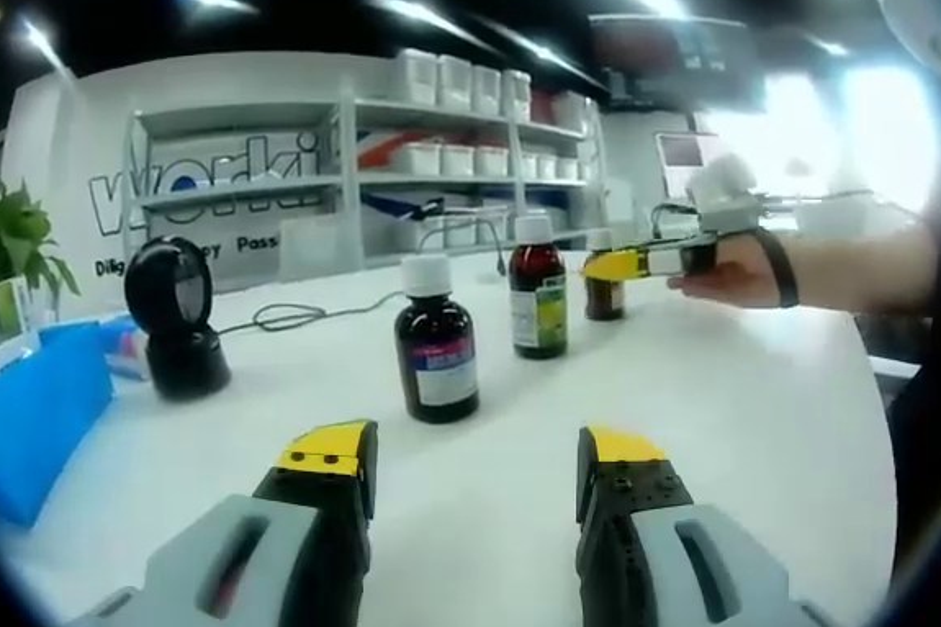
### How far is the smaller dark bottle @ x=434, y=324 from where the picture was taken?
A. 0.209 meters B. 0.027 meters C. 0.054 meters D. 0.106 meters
A

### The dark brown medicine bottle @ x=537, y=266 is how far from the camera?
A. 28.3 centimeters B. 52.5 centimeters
A

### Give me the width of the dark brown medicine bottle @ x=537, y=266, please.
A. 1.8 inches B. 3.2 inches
A

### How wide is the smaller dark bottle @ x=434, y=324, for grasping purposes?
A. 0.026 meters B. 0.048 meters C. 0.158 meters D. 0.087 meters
B

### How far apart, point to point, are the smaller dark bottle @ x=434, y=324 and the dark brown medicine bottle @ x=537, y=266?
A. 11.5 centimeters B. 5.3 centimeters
A

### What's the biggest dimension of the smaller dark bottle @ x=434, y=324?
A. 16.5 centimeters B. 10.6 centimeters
B

